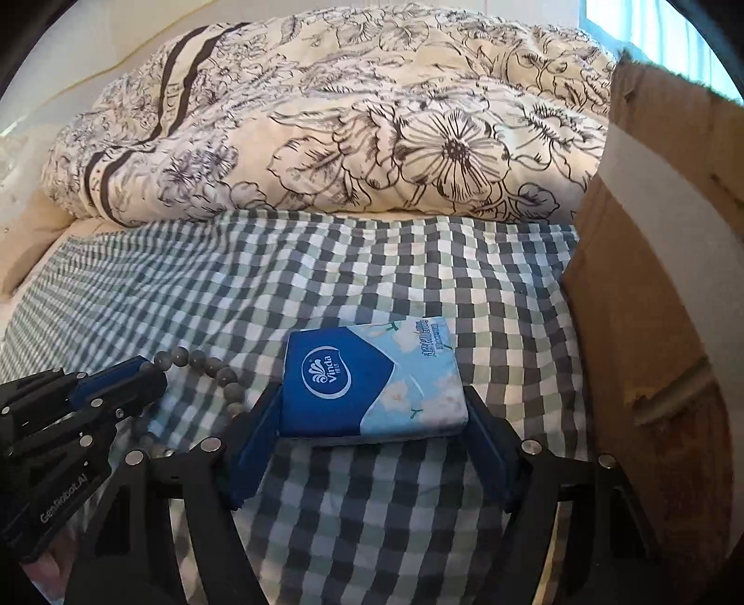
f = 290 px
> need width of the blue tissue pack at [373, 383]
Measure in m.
I'd say 0.070 m.
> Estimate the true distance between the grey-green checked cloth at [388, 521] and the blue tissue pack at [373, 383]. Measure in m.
About 0.059 m apart.
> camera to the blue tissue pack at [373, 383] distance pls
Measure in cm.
The blue tissue pack at [373, 383] sits about 10.7 cm away.
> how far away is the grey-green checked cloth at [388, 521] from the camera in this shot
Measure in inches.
It's 3.7 in away.
